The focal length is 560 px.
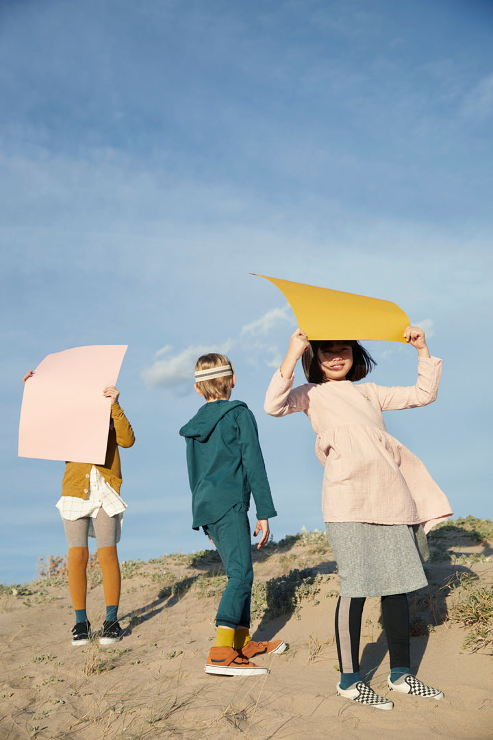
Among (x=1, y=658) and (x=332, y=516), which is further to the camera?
(x=1, y=658)

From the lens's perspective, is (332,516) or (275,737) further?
(332,516)

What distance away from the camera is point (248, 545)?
169 inches

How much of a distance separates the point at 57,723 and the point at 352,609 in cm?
203

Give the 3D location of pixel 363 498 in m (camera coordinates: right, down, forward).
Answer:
(0.75, 0.83, 3.62)

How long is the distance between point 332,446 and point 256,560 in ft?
17.6

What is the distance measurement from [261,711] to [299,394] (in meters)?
2.00

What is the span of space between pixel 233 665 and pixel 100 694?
0.98 meters

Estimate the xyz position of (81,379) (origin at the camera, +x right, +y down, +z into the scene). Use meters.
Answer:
(-1.68, 0.10, 5.74)

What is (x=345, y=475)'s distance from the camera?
3621 millimetres

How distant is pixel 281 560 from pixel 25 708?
14.9ft

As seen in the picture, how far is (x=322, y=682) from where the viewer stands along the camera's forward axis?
3898mm

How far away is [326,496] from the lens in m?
3.74

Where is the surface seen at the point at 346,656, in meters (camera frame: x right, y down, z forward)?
(0.63, 1.80, 3.53)

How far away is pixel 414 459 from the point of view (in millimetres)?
4051

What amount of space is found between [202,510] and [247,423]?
753mm

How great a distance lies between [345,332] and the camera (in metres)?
3.86

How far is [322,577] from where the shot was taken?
19.9 ft

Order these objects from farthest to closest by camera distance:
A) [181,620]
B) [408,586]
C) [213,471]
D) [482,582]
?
[181,620], [482,582], [213,471], [408,586]

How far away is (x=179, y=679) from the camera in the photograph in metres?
4.10

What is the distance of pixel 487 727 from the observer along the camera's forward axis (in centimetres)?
324

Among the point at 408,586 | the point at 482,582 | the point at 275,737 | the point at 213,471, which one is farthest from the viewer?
the point at 482,582

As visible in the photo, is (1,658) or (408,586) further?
(1,658)
